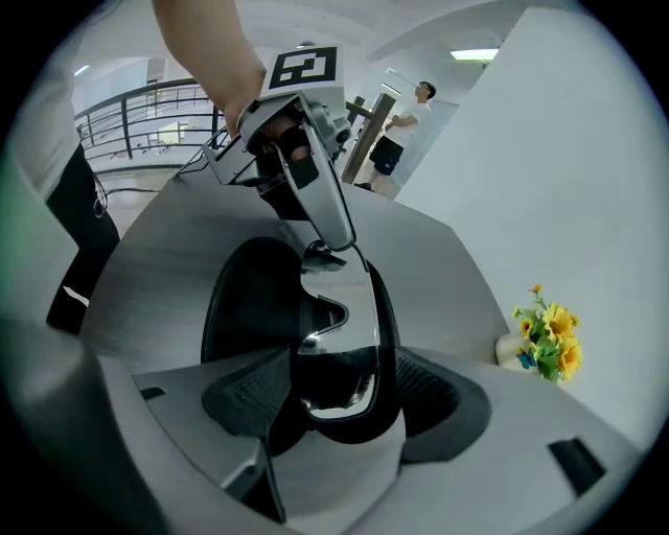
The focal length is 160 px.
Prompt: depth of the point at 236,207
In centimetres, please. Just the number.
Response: 20

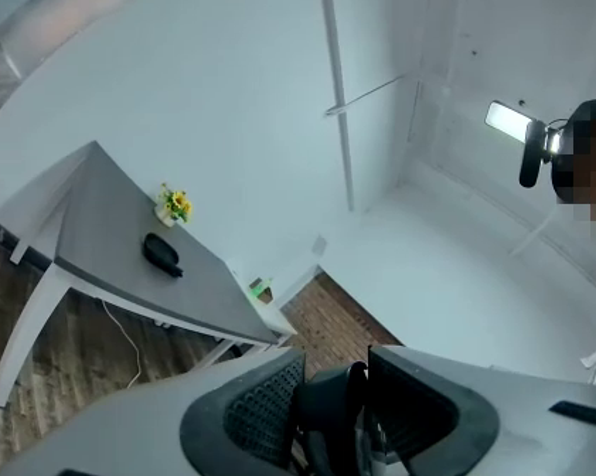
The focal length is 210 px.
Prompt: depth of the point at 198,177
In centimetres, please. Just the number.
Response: 119

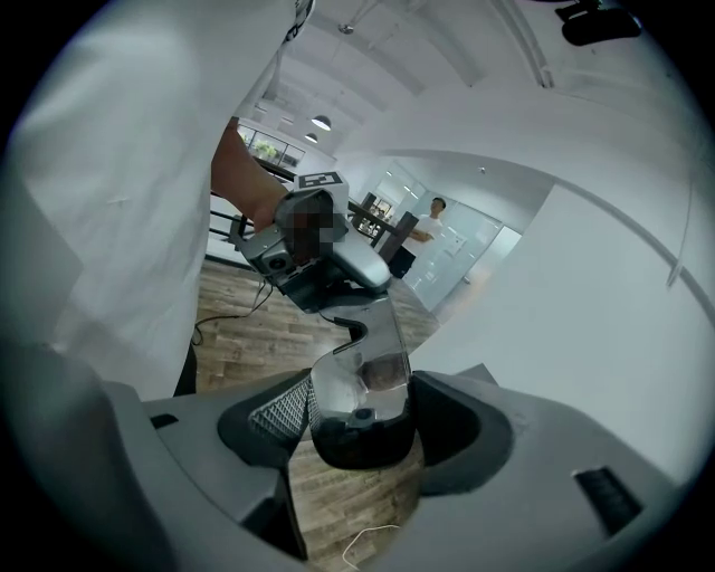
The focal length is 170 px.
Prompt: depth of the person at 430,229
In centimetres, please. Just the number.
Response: 196

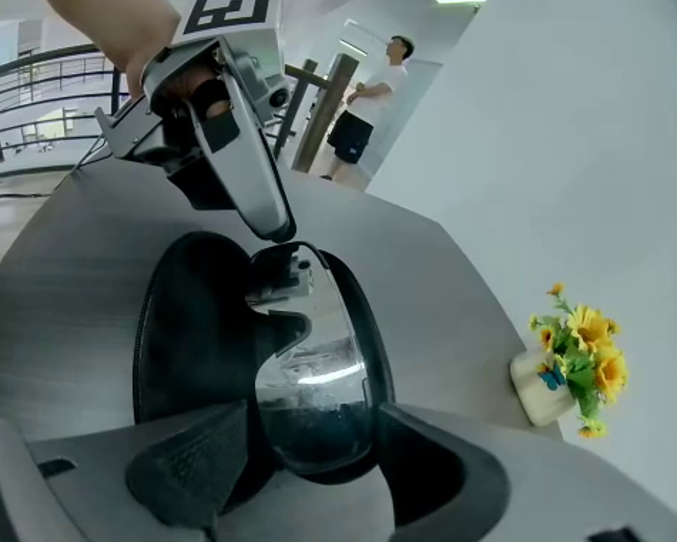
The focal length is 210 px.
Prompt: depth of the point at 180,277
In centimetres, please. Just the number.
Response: 10

